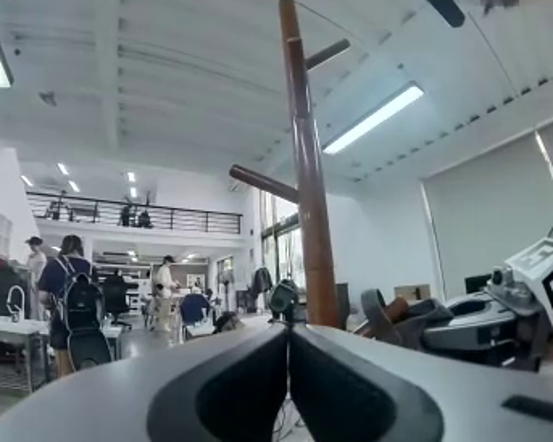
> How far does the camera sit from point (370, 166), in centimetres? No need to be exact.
around 381 cm
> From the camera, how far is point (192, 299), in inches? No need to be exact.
around 120 in
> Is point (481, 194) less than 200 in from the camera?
yes
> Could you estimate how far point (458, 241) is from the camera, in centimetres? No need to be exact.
around 290 cm
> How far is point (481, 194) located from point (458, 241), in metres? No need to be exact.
around 0.71 m
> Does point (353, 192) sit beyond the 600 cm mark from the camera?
no
